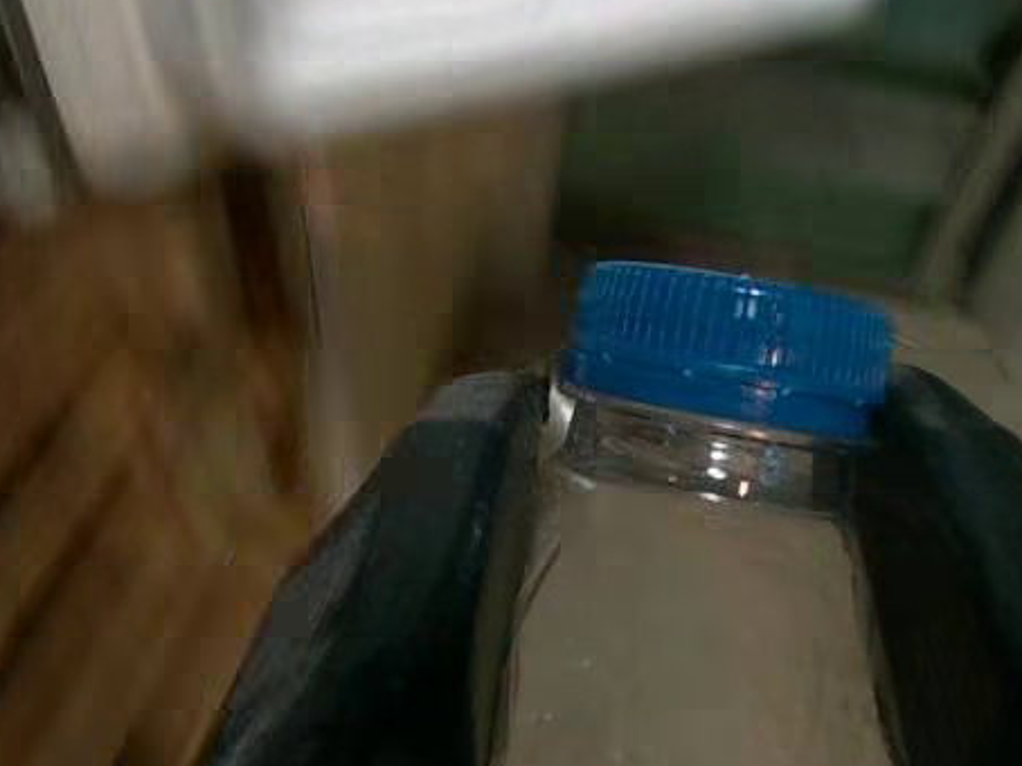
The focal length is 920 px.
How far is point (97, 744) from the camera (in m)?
0.486
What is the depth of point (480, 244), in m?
0.930
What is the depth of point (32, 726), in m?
0.425
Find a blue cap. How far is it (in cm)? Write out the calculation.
Position in the image: (739, 348)
Opposite edges: (577, 320), (885, 374)
Apparent size = √((885 - 577)² + (374 - 320)²) = 313 px
Physical size ≈ 3.1 cm
Depth = focal length × physical size / apparent size = 920 × 3.1 / 313 = 9.1 cm
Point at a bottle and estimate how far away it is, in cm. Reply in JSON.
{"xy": [689, 471], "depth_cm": 8.9}
